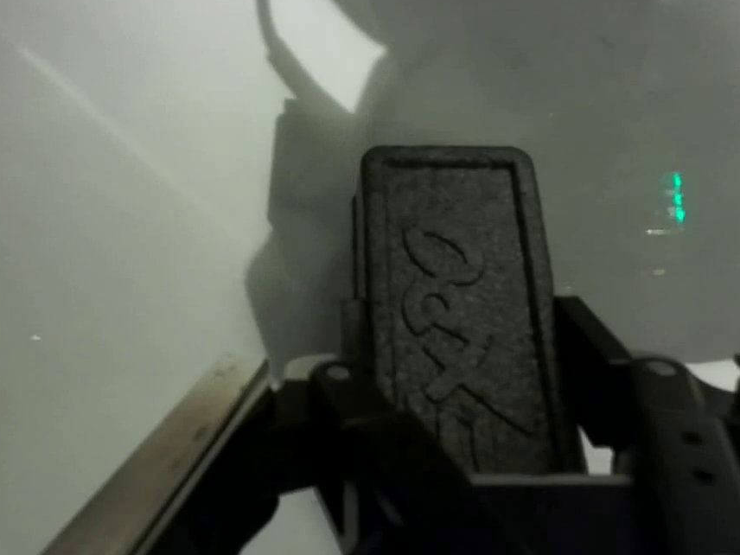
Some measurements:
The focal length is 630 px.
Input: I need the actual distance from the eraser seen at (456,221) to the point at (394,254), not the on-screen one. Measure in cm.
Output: About 2.0cm, straight-line.
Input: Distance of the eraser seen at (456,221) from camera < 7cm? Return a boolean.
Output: False
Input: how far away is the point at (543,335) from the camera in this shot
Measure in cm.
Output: 15.1cm.
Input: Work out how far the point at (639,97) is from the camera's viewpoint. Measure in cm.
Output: Its depth is about 22.7cm.
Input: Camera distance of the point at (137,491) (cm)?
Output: It's 8.9cm away.
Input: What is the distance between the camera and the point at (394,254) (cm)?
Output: Maybe 15.9cm.
